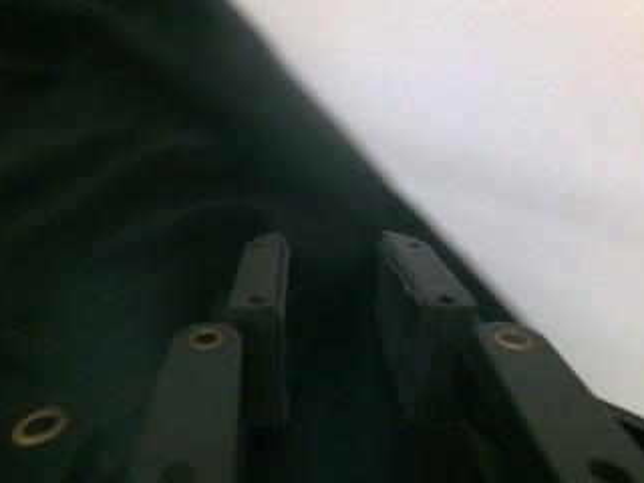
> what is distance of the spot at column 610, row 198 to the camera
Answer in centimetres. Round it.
17 centimetres.
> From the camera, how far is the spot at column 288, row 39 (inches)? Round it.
8 inches.
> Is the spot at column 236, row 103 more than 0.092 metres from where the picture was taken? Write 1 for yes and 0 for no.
1
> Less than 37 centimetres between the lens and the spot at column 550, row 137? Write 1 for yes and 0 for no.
1
